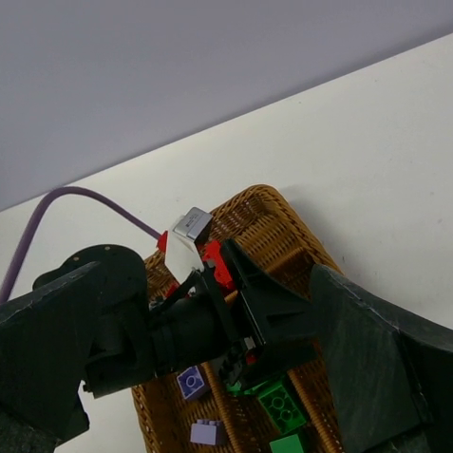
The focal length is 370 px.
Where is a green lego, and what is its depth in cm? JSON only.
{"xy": [275, 398], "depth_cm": 40.6}
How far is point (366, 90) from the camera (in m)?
0.585
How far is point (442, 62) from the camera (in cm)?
54.5
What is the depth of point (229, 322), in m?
0.283
